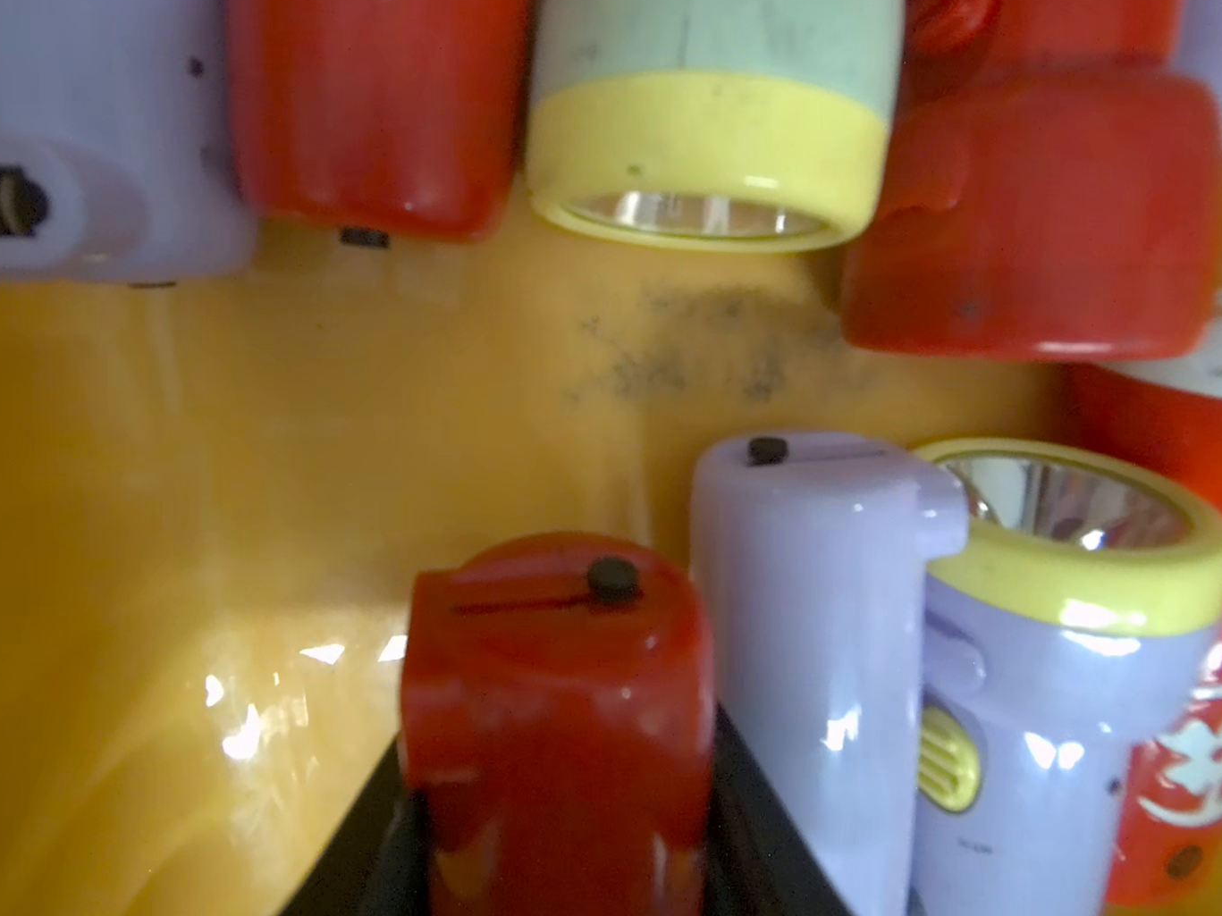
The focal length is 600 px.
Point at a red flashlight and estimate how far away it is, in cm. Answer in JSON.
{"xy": [558, 682], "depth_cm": 6.6}
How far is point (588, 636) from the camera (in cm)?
6.9
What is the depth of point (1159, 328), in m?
0.074
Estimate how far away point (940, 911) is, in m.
0.111
